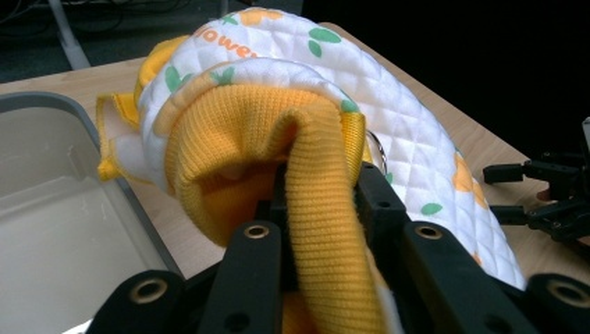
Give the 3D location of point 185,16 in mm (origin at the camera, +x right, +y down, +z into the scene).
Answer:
(-632, -874, 1733)

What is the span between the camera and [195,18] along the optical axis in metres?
1.743

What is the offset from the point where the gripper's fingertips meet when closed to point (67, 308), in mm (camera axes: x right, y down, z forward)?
(-165, 89, 91)

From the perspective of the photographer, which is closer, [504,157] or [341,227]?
[341,227]

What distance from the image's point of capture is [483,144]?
1.435 ft

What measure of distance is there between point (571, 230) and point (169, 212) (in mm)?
373

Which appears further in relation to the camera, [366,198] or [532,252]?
[532,252]

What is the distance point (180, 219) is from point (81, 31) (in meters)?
1.646

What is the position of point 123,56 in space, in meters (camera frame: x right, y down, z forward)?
(-0.793, -0.512, 1.382)

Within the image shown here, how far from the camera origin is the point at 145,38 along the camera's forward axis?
59.48 inches

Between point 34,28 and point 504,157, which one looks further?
point 34,28

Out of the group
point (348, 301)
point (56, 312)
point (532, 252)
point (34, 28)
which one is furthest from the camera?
point (34, 28)

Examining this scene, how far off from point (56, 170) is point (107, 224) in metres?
0.064

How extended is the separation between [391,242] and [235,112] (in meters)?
0.056

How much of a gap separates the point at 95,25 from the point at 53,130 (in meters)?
1.650

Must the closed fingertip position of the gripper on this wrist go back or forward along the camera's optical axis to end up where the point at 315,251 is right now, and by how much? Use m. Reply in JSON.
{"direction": "back", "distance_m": 0.044}

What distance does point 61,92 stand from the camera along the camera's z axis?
337 mm

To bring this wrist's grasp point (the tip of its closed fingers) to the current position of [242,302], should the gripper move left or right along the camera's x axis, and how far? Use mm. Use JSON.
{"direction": "left", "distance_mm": 19}

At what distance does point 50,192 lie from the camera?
252mm

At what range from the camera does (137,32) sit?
153.1 centimetres

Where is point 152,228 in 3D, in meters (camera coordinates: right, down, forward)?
(-0.081, 0.035, 0.171)

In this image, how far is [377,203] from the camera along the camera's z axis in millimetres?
80

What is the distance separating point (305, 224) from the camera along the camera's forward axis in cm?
7.2

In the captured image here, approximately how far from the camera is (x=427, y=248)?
65 mm

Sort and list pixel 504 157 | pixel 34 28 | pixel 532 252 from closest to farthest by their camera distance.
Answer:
pixel 532 252, pixel 504 157, pixel 34 28

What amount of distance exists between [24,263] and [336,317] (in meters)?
0.260

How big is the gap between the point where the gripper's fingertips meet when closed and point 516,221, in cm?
30.4
